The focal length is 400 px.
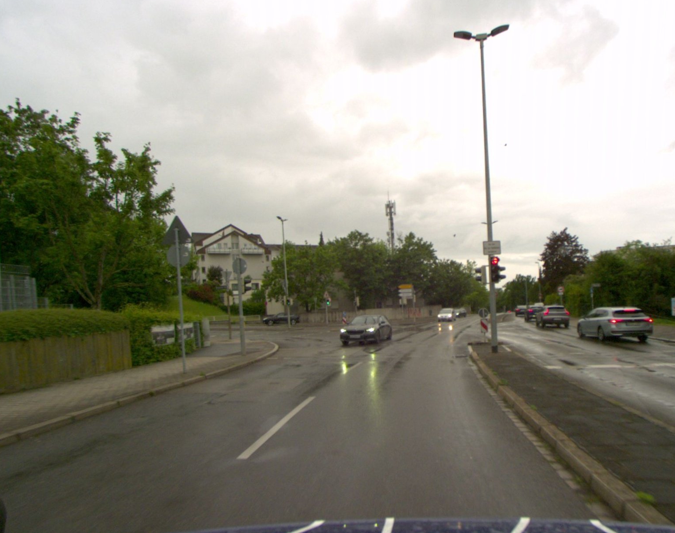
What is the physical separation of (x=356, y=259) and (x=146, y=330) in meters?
48.9

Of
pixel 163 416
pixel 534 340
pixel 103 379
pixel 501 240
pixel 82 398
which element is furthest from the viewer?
pixel 534 340

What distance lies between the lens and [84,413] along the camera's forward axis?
23.7ft

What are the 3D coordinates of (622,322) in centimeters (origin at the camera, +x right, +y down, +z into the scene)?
(1104, 210, 1399)

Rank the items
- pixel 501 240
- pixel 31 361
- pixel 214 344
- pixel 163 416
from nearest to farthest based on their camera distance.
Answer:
pixel 163 416
pixel 31 361
pixel 501 240
pixel 214 344

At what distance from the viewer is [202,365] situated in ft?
44.6

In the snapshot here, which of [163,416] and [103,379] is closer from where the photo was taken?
[163,416]

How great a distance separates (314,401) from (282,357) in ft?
27.7

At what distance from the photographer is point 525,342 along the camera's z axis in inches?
672

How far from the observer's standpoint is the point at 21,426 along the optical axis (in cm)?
657

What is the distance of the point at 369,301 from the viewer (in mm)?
59766

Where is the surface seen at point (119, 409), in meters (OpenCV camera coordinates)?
(-3.79, 2.55, 7.40)

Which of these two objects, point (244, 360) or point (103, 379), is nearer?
point (103, 379)

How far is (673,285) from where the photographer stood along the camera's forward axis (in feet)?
110

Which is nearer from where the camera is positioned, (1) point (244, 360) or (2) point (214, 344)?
(1) point (244, 360)

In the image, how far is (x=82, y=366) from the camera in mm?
10889

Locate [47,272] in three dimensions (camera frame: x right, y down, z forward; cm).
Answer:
(-1670, 55, 2617)

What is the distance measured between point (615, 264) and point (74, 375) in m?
40.1

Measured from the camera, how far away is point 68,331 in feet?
34.9

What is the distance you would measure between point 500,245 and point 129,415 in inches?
421

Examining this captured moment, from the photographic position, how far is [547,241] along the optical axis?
73215 millimetres

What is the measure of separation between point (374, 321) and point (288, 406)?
1487 cm

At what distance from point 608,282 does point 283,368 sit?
34603mm
